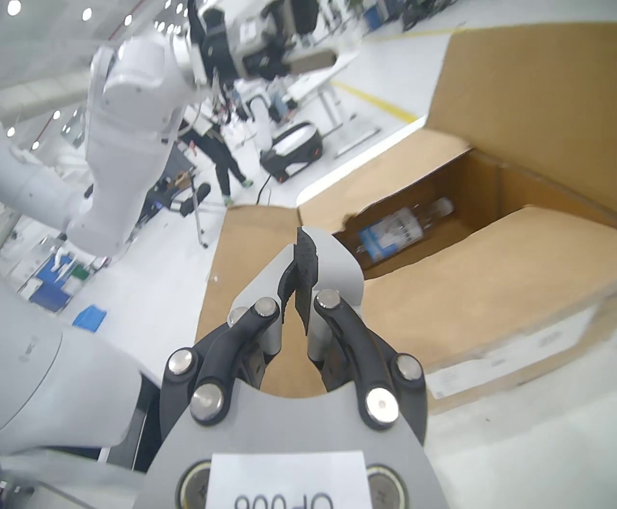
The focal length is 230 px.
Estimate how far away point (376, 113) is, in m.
2.311
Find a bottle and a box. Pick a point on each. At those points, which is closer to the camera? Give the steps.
Bottle: at (406, 227), depth ~ 37.3 cm
Box: at (508, 290), depth ~ 15.8 cm
Compare the depths: 15.8 < 37.3
Closer to the camera: box
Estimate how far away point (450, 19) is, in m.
2.887
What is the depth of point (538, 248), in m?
0.168
